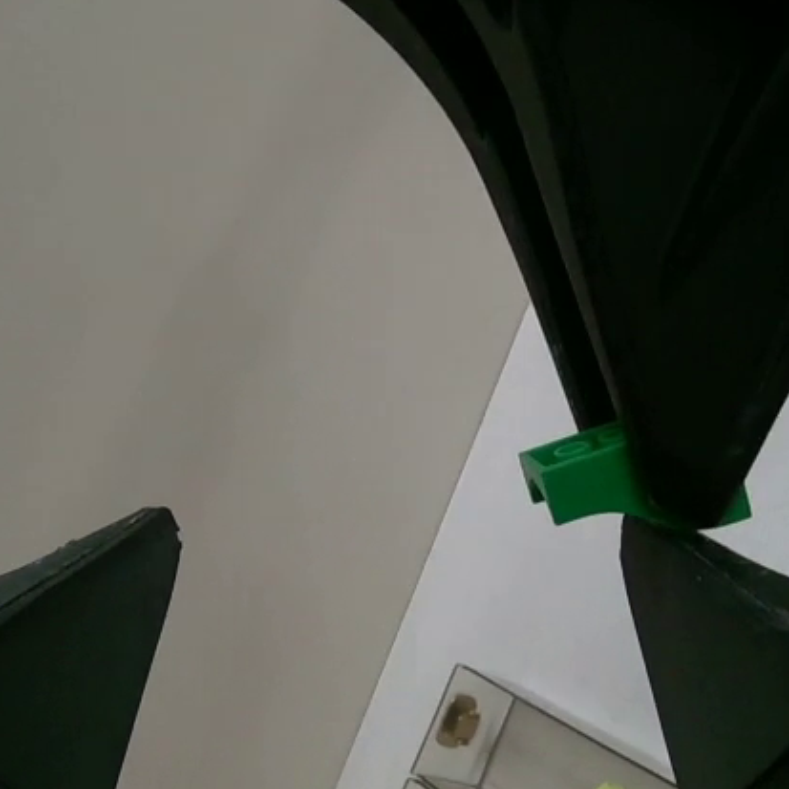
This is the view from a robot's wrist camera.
> After mirroring the image left-to-right, is the green lego near (579, 474) on the left or right side?
left
> After turning this image 90 degrees to the right, is the green lego near (579, 474) in the bottom or top half?
bottom
